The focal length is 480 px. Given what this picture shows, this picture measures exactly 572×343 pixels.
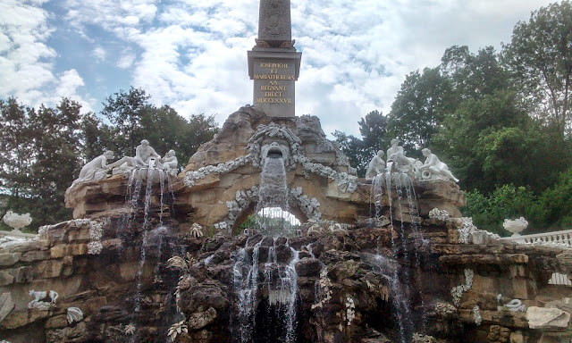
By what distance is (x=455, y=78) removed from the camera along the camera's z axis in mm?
28062

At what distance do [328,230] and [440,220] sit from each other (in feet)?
9.32

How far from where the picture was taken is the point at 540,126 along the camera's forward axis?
21719 millimetres

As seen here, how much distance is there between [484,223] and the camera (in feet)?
61.7

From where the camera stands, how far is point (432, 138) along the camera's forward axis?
24.7 metres

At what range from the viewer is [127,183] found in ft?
41.2

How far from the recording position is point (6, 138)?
22016 mm

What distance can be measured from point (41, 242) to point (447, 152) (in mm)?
18466

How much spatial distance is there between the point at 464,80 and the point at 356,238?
18885mm

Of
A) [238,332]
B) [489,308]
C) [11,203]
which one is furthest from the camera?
[11,203]

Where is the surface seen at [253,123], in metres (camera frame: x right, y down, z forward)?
(-1.04, -1.53, 15.36)

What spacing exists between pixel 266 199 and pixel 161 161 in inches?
127

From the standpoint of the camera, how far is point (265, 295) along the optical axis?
365 inches

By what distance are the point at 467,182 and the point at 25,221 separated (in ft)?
61.0

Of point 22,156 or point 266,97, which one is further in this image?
point 22,156

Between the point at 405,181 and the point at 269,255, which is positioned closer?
the point at 269,255

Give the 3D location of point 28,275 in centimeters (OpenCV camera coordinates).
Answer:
(-549, 222, 1023)

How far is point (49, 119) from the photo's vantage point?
22.5 m

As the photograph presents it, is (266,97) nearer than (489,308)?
No

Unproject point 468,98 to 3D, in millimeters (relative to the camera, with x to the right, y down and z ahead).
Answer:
(9450, -3766, 24844)

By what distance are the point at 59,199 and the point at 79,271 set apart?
36.5 ft

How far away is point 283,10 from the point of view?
1700 centimetres

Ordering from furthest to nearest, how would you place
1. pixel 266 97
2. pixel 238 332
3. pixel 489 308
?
pixel 266 97 → pixel 489 308 → pixel 238 332
